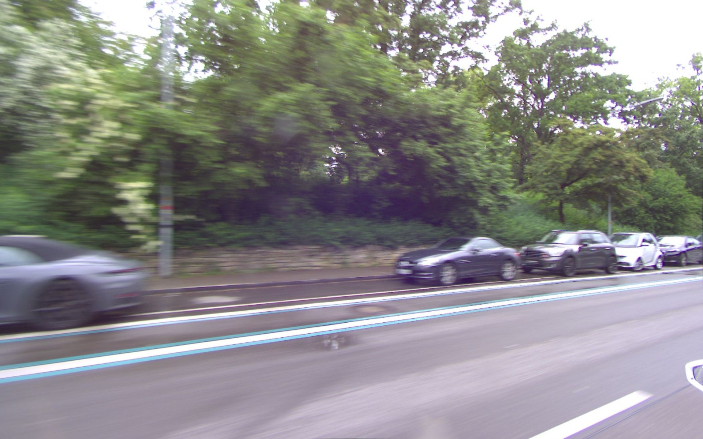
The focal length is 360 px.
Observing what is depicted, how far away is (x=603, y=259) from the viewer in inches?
530

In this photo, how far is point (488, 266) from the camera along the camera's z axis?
10.5m

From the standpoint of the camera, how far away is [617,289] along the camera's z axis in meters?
8.81

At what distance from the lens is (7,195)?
8.41 m

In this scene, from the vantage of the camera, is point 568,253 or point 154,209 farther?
point 568,253

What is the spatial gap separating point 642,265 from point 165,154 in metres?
18.6

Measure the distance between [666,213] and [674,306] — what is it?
72.5 feet

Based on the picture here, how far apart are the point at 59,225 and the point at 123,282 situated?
550 cm

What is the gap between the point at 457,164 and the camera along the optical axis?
46.7 feet

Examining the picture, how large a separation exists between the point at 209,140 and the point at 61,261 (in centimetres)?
509

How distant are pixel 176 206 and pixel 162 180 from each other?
0.88 metres

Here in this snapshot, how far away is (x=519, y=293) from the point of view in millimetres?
8055

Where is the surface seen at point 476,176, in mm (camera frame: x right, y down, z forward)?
(4940, -1768, 14541)

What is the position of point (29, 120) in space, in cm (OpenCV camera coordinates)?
(-991, -296, 1098)

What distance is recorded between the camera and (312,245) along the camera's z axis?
12267 millimetres

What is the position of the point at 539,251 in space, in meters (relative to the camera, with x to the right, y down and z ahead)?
(6.43, 0.98, 12.53)

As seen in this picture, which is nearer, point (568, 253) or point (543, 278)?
point (543, 278)

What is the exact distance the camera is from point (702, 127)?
106 feet

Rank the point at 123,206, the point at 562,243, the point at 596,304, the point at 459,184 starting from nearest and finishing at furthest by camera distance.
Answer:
the point at 596,304, the point at 123,206, the point at 562,243, the point at 459,184

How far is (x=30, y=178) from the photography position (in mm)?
8873

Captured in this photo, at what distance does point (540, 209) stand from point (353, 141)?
570 inches

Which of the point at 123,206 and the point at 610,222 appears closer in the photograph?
the point at 123,206

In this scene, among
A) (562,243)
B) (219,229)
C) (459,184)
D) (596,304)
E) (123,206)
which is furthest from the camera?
(459,184)
